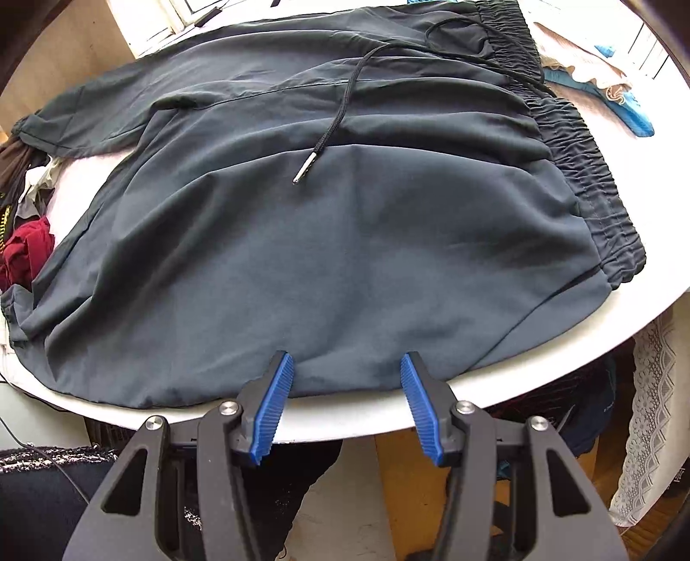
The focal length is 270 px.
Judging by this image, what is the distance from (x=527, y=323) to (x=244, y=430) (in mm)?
156

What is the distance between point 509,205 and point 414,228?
65 millimetres

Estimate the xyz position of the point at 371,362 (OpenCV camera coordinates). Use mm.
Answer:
(14, 39, 133)

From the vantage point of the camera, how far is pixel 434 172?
0.461 ft

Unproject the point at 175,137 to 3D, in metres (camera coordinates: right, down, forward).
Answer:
(-0.147, -0.130, 0.170)

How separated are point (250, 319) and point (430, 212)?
119mm

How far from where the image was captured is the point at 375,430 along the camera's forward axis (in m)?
0.141

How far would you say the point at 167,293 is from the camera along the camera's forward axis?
0.153m

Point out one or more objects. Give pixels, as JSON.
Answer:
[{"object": "white round table", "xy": [625, 328]}]

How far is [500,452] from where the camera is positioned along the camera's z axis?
0.061 metres

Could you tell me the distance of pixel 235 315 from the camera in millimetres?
142

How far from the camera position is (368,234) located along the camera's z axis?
0.483ft

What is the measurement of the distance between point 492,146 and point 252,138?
0.554 feet

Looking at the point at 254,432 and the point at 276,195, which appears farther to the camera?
the point at 276,195

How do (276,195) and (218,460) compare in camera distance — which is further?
(276,195)

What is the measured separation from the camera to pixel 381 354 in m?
0.135

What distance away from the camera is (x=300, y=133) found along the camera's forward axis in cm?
15.7
